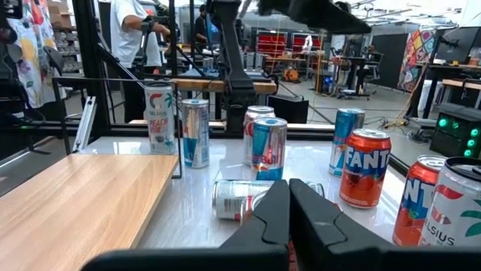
Left/right direction to push the silver can near (x=194, y=106) to the red Fanta can near (x=369, y=142): right.
Direction to move the gripper sideways, toward the pale can near (x=158, y=96): left.
Vertical direction of the red Fanta can near (x=369, y=142) from the pale can near (x=158, y=96) in the frame: down
